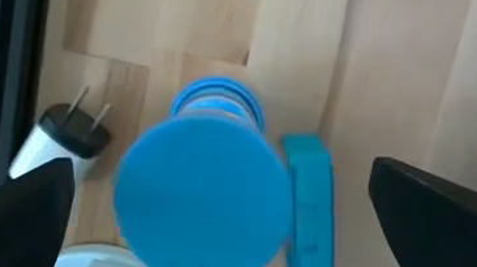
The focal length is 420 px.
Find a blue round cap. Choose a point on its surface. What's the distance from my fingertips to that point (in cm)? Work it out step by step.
Where the fingertips would meet: pixel (225, 174), depth ≈ 11.0 cm
Blue round cap: pixel (201, 198), depth ≈ 9.8 cm
Forward = object depth - fingertip depth = 9.8 - 11.0 = -1.2 cm
Right of the fingertips ≈ -0.7 cm
Down from the fingertips ≈ 0.4 cm
Straight-line distance = sqrt(forward^2 + right^2 + down^2) = sqrt((-1.2)^2 + (-0.7)^2 + 0.4^2) = 1.4 cm
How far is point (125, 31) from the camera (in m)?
0.193
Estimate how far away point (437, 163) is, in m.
0.186
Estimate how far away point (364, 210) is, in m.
0.193
